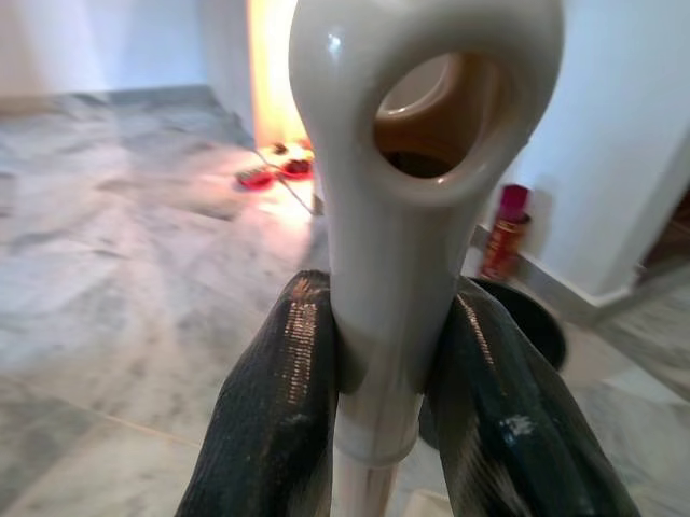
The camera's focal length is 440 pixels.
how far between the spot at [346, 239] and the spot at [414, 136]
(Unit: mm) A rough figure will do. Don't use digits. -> nineteen millimetres
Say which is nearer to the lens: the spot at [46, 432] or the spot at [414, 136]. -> the spot at [414, 136]
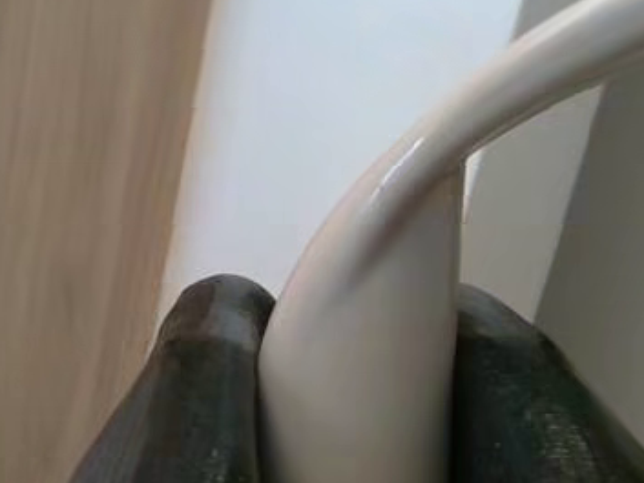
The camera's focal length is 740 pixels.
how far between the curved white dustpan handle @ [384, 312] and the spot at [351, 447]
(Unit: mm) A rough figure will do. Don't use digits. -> thirteen millimetres
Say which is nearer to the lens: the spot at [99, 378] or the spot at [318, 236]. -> the spot at [318, 236]
